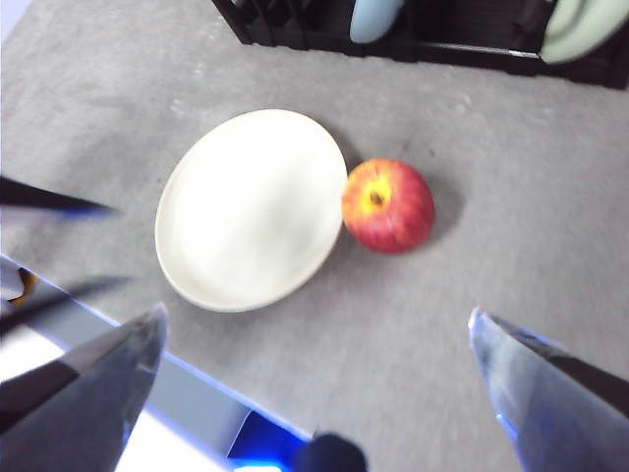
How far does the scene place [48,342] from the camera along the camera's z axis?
0.48 meters

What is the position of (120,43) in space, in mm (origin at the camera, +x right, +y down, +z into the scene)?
(-282, -267, 623)

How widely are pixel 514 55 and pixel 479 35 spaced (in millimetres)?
50

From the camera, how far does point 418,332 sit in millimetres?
343

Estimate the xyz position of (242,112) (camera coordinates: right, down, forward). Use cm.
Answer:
(-8.9, -13.6, 49.4)

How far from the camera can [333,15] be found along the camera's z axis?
477 mm

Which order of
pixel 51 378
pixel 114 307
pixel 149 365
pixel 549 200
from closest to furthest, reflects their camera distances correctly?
pixel 51 378 < pixel 149 365 < pixel 549 200 < pixel 114 307

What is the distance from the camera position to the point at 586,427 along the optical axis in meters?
0.09

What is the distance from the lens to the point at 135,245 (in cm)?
47.9

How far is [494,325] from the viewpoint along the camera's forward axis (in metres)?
0.12

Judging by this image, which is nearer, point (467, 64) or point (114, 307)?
point (467, 64)

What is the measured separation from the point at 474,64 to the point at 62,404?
417 mm

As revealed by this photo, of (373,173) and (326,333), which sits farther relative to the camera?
(326,333)

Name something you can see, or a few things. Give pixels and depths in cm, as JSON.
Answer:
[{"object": "plate", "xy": [251, 206], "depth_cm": 44.3}]

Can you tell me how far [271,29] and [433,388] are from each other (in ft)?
1.32

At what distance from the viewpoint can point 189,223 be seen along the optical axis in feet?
1.52

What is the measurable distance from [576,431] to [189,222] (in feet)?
1.39

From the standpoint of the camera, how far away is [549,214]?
0.34 meters
